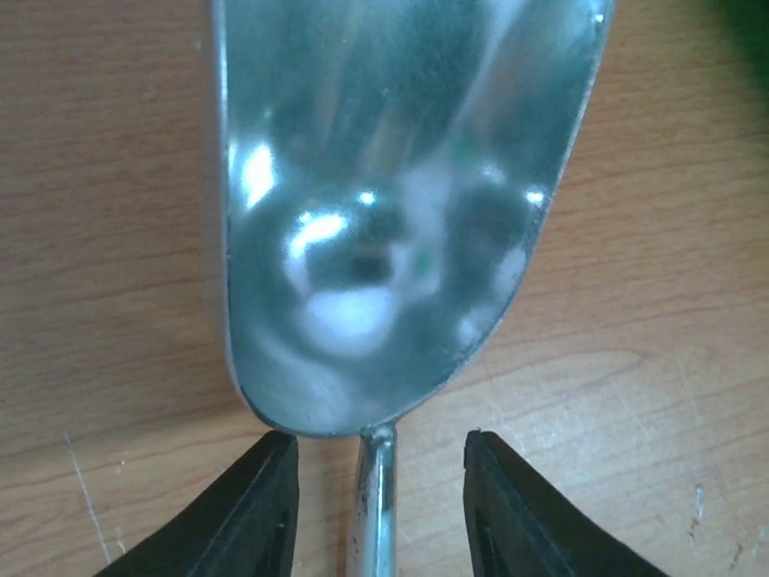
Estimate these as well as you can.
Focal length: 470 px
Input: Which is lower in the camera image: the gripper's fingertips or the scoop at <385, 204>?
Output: The gripper's fingertips.
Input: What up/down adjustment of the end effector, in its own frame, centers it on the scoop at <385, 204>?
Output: Up: 4.4 centimeters.
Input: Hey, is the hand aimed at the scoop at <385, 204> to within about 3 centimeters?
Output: No.
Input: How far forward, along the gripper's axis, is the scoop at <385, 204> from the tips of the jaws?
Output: About 3.4 centimeters.
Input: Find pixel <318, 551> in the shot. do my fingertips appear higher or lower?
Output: Higher.
